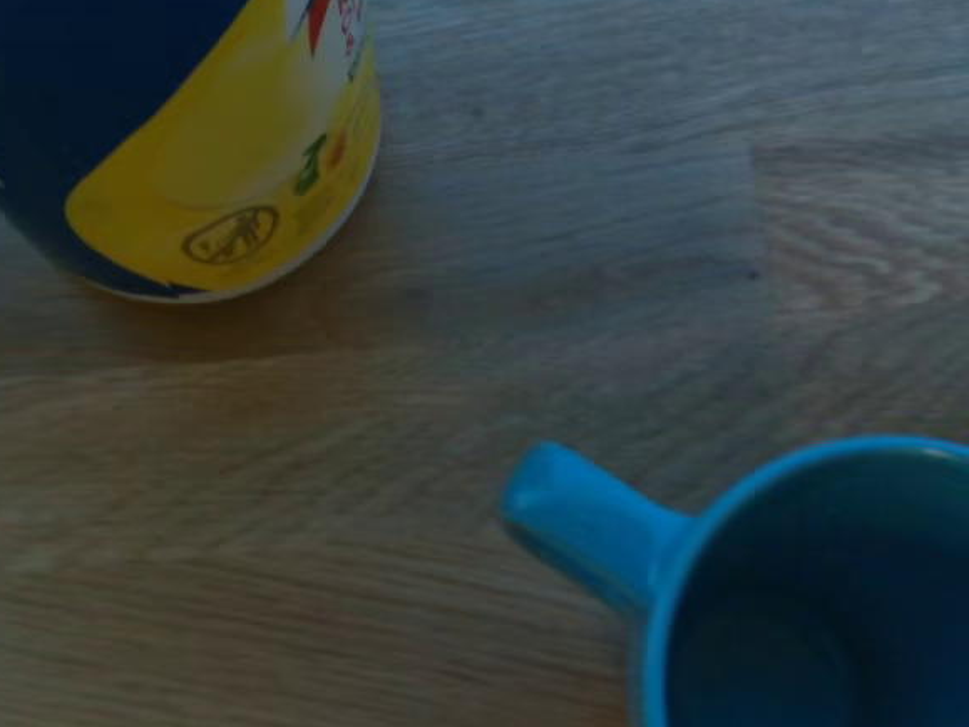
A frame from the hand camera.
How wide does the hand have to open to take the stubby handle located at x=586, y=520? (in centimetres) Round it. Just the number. 2
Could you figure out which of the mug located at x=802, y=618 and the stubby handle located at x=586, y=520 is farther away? mug
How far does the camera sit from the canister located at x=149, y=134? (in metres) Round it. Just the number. 0.19
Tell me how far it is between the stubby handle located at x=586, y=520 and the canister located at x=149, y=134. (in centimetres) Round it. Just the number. 11
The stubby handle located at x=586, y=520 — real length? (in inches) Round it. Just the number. 1
